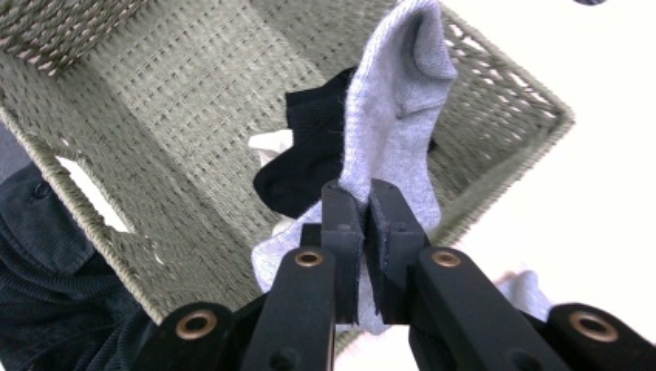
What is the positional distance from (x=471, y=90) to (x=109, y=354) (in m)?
0.408

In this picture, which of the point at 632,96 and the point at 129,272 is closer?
the point at 129,272

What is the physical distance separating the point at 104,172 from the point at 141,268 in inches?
4.53

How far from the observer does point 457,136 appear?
306mm

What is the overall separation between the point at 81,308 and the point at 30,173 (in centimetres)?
15.4

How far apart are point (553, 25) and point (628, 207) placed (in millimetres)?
185

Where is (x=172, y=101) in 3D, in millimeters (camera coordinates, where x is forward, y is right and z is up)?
(342, -158, 86)

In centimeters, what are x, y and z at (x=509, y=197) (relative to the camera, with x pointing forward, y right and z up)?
(30.4, 16.6, -1.1)

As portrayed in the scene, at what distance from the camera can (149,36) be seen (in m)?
0.357

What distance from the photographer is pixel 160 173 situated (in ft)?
1.076

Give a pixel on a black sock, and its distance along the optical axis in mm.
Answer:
(310, 155), 277 mm

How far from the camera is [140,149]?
0.334 metres

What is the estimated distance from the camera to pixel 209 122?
33.5cm

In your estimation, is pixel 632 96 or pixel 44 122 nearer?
pixel 44 122

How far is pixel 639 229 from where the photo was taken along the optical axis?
0.291 meters

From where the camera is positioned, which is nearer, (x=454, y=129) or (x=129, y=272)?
(x=129, y=272)

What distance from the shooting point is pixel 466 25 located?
0.207 meters

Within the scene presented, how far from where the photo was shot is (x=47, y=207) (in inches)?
13.49
